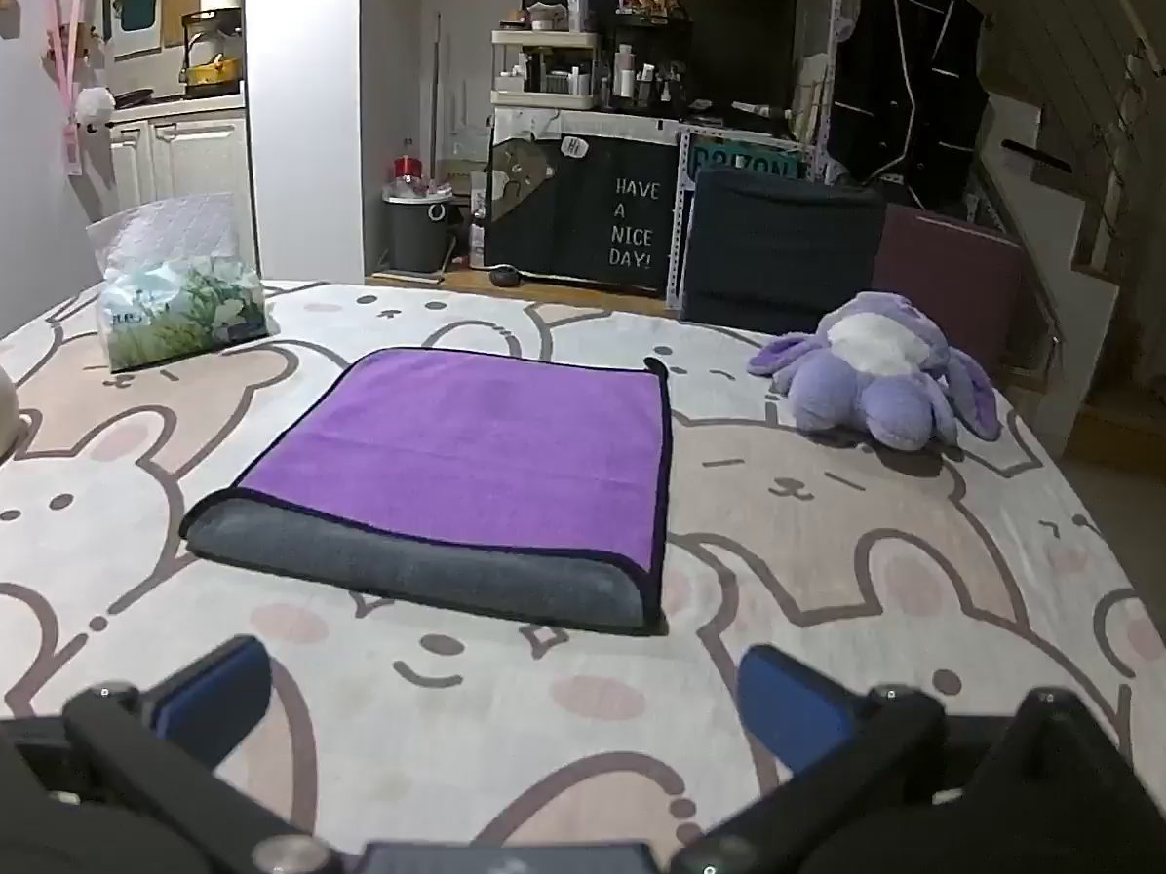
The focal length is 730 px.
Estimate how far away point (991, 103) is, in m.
1.574
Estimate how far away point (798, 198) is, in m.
1.216
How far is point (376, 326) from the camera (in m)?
0.756
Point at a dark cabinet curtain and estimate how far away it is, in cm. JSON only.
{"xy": [633, 224], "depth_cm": 219.4}
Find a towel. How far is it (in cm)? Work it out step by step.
Location: (469, 468)
Edge pixels: (232, 481), (667, 498)
Size in pixels = √((667 - 232)² + (498 - 481)²) = 435 px
Actual size ≈ 30.9 cm
Depth = focal length · actual size / size in pixels = 730 · 30.9 / 435 = 51.9 cm
